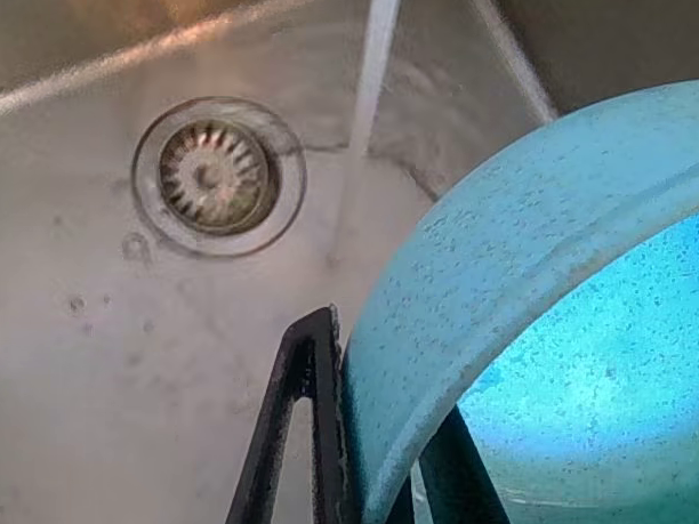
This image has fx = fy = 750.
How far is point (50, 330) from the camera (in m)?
0.48
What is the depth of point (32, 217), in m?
0.50
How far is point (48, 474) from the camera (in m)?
0.47
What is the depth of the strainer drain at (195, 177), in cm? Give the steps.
True span ~ 11.7 cm
Opposite edges: (134, 177), (304, 177)
Span in pixels = 304 - 134 = 170 px
Depth = focal length * true span / span in pixels = 750 * 11.7 / 170 = 51.6 cm
